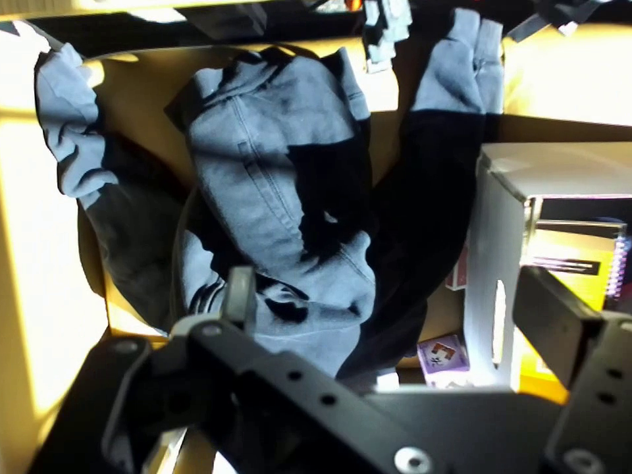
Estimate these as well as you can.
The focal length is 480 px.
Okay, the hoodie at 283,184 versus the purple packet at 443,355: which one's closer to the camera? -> The hoodie
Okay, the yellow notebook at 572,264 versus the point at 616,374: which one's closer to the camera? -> The point at 616,374
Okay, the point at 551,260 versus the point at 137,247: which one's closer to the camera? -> The point at 551,260
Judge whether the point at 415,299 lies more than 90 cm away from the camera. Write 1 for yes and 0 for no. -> 0
